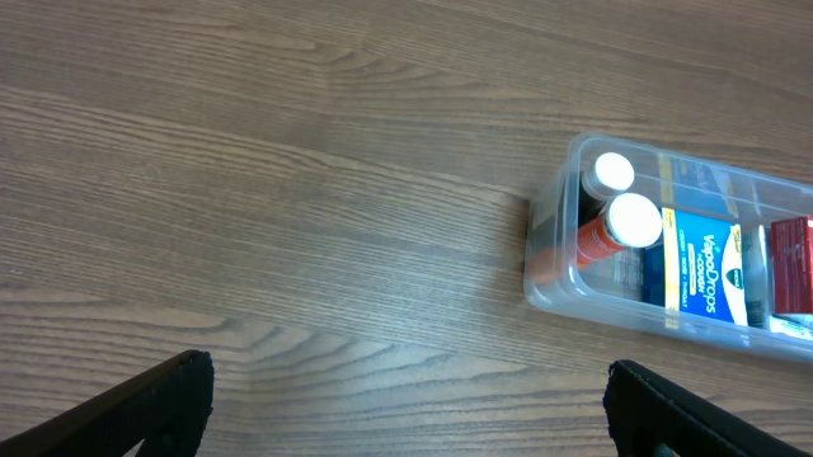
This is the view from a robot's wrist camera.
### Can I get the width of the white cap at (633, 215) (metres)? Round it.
0.04

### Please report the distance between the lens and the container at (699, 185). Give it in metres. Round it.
0.35

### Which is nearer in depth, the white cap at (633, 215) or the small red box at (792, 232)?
white cap

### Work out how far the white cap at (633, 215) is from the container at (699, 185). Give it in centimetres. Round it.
14

